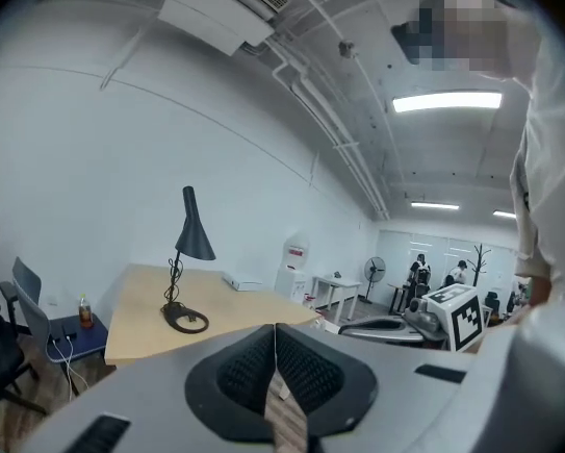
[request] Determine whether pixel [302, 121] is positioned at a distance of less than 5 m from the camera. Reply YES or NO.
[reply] YES
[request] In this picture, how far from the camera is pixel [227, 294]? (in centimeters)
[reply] 88.2 cm
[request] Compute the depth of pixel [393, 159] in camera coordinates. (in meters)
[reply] 3.370 m
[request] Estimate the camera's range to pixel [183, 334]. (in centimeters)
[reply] 39.0 cm
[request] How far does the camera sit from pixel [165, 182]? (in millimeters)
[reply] 1057 mm
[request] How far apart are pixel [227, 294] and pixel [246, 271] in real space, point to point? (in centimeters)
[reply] 76.4 cm
